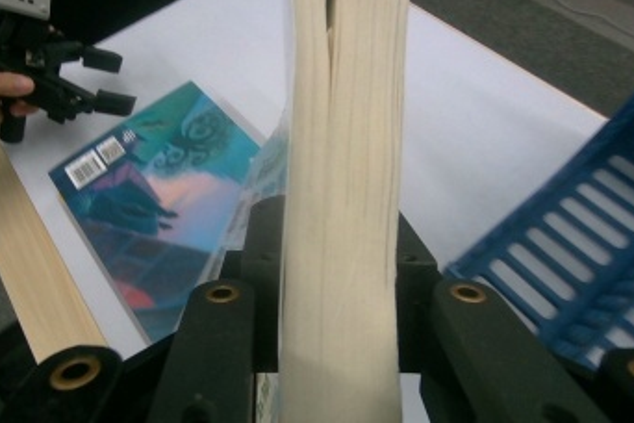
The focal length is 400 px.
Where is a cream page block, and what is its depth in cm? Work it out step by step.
Position in the image: (345, 164)
Opposite edges: (286, 198), (397, 201)
Size in the image = √((397 − 286)² + (201 − 198)²) = 111 px
Actual size ≈ 2.1 cm
Distance from the camera = focal length × actual size ÷ size in the image = 400 × 2.1 ÷ 111 = 7.6 cm
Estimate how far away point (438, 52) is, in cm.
46.4
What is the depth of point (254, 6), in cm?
53.4
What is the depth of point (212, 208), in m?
0.343
